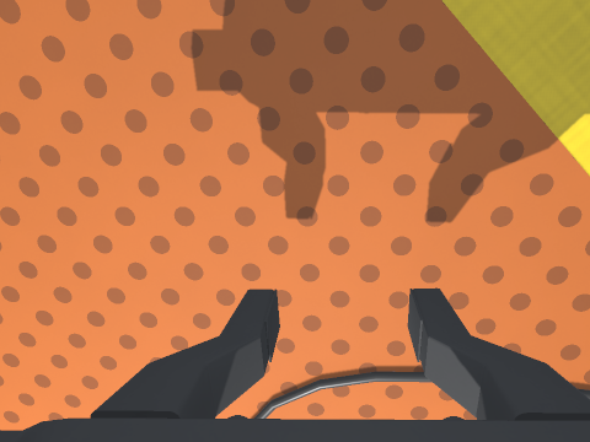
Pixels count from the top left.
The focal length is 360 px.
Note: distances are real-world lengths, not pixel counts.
Q: Between pixel column 483, row 103 and pixel column 518, row 89, what's the distance?
A: 1.1 cm
Q: Which is closer: pixel column 483, row 103, pixel column 31, row 240?
A: pixel column 483, row 103
Q: How far apart are pixel column 509, row 201 and pixel column 171, row 75 in real space, point to point?
A: 12.2 cm
Q: How far is it from pixel column 31, row 240 over to pixel column 271, row 48?
A: 12.1 cm
Q: Which has the lower depth value, pixel column 271, row 48 or pixel column 385, row 414?
A: pixel column 271, row 48
Q: How far away from the viewer does pixel column 171, row 75 sit?
A: 12.2 cm
Q: What's the depth of pixel column 518, row 89 in this frame?
A: 10.6 cm
Q: What's the z-distance of pixel column 509, row 201 from the camera?
A: 11.7 cm
